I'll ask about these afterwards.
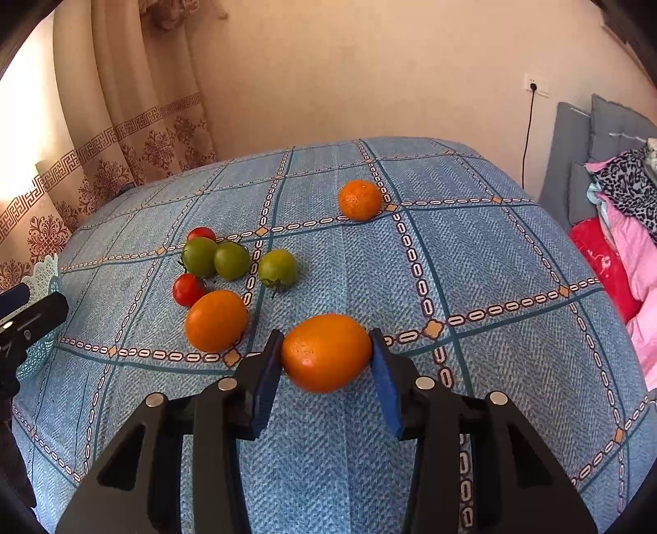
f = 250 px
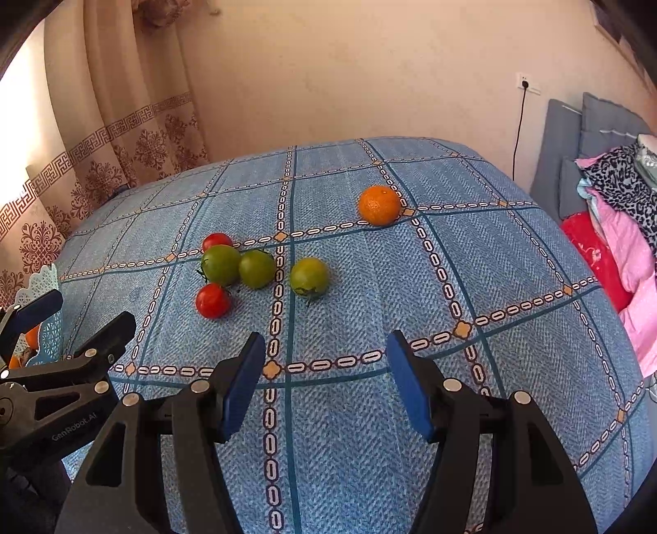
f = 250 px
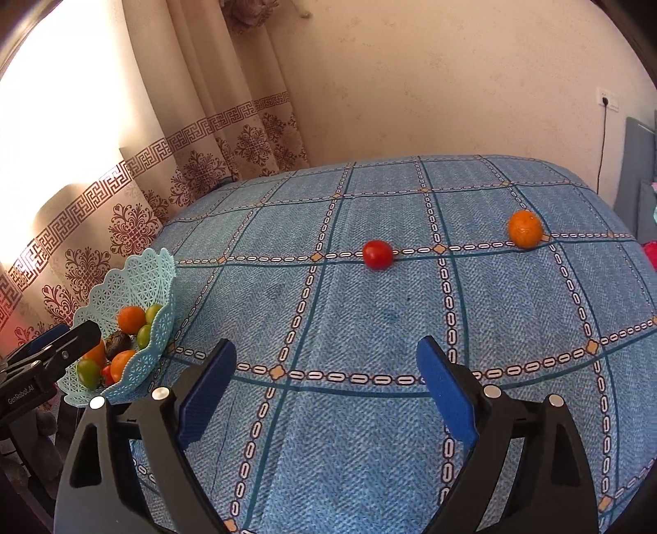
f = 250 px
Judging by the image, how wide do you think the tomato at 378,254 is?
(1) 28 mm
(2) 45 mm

(1)

